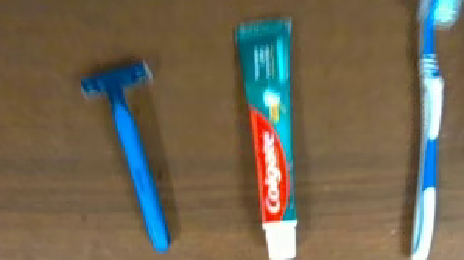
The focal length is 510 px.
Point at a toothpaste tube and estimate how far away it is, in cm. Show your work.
Location: (260, 36)
Edge pixels: (262, 21), (270, 259)
Apparent span = √((270 - 262)² + (259 - 21)²) = 238 px
Real span ≈ 14.7 cm
Distance from the camera = focal length · real span / apparent span = 510 · 14.7 / 238 = 31.5 cm
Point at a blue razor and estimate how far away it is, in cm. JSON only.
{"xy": [133, 75], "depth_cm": 31.2}
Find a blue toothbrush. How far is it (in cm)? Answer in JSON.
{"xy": [441, 0], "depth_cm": 31.4}
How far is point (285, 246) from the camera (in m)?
0.304
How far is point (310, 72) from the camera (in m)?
0.322
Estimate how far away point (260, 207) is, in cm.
30.4
